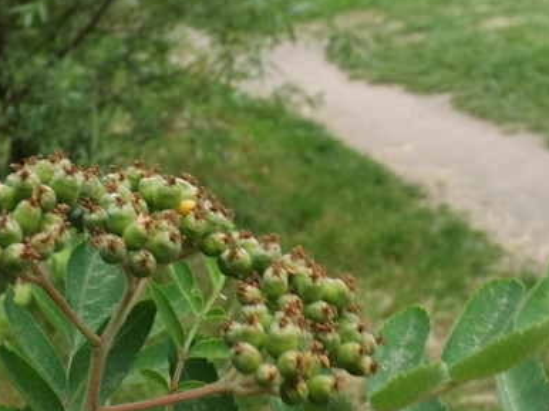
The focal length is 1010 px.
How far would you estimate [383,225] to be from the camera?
4.89 metres

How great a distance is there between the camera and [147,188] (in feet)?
2.14

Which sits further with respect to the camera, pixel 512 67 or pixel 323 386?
pixel 512 67

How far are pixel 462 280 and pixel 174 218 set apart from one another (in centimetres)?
391

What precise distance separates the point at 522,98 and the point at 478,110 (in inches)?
11.5

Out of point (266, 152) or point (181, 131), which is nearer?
point (181, 131)

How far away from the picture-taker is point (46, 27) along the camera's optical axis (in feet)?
13.3

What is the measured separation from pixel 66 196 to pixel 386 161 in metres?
5.57

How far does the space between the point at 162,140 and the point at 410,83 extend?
3675mm

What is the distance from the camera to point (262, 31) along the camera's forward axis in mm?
4170

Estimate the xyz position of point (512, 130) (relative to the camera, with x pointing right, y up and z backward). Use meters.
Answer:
(1.46, 0.46, -6.45)

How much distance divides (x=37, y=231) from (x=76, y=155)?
3144 millimetres

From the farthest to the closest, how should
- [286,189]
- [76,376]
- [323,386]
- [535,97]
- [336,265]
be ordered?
1. [535,97]
2. [286,189]
3. [336,265]
4. [76,376]
5. [323,386]

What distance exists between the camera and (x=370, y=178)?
5.73m

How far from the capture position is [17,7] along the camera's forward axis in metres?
3.68

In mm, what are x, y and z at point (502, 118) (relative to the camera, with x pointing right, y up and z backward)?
(1441, 550, -6639)

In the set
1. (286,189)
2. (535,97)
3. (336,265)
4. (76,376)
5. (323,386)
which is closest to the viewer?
(323,386)

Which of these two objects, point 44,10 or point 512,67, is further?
point 512,67

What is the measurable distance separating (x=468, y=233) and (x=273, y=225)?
3.12 ft

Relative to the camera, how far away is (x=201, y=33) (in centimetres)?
426

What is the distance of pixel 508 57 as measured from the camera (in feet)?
25.4

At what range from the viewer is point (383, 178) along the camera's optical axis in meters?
5.74

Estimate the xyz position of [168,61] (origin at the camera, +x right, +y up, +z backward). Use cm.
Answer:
(-45, 61, -426)
